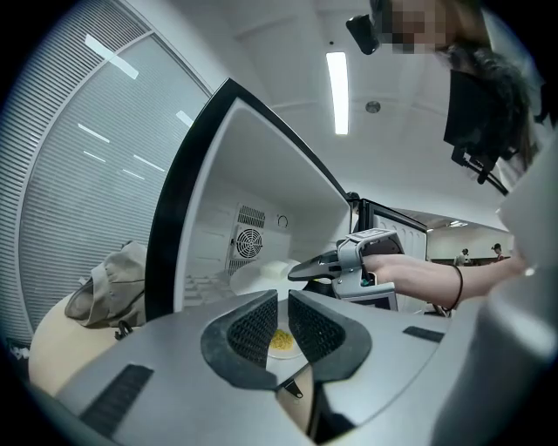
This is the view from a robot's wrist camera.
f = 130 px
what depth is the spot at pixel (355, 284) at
13.2 centimetres
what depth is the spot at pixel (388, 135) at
196.4 centimetres
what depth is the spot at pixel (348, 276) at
14.3 centimetres
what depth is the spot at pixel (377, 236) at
16.2 centimetres
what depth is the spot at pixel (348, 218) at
35.8 centimetres
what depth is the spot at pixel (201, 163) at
9.2 centimetres
